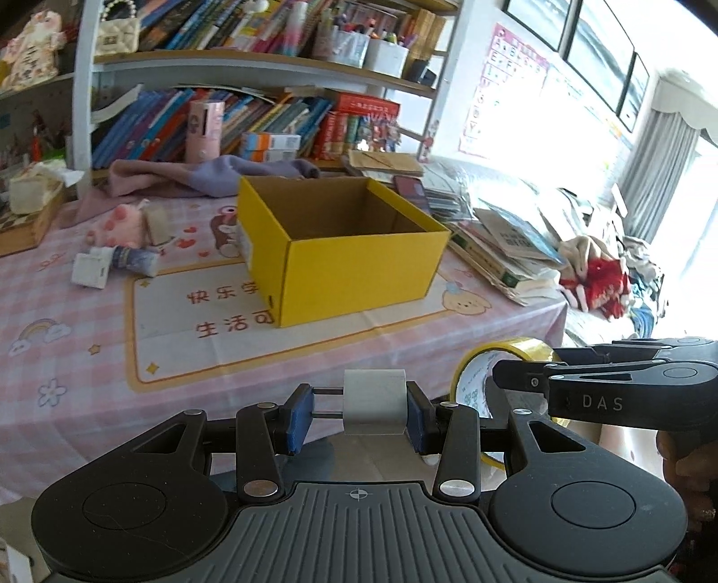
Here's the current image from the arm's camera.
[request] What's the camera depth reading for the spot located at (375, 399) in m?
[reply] 0.133 meters
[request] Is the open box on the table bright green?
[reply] No, it's yellow.
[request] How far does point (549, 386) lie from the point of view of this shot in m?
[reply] 0.135 meters
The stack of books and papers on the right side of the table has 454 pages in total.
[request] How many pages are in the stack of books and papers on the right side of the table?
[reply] 454 pages
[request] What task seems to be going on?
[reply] Grippers handling a white block and a tape roll near an open box
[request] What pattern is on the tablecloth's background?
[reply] Pink and white checks
